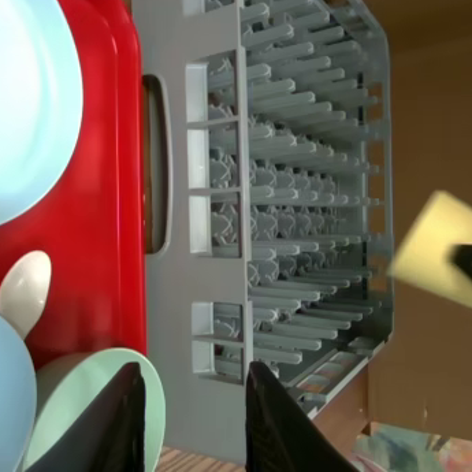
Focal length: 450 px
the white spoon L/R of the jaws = left
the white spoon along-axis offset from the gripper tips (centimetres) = 16.0
